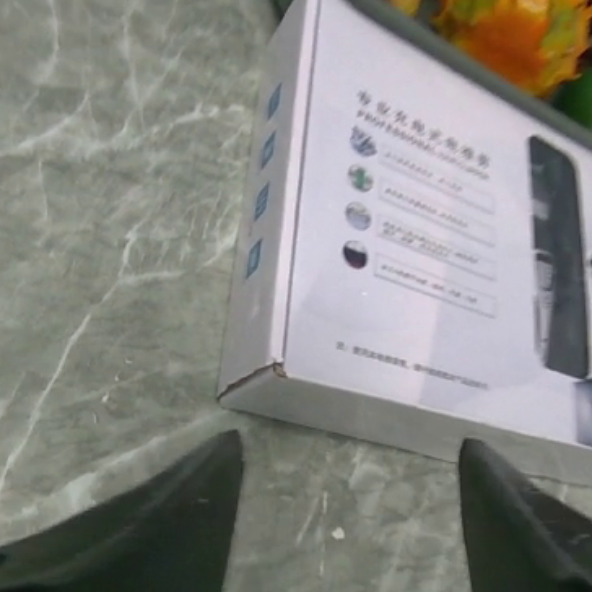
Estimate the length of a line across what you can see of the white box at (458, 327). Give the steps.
True size ≈ 20.9 cm
Endpoints: (436, 455), (499, 100)
Apparent size = √((499 - 436)² + (455 - 100)²) = 361 px
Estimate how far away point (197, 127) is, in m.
0.32
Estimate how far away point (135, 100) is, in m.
0.31
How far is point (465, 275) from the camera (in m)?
0.32
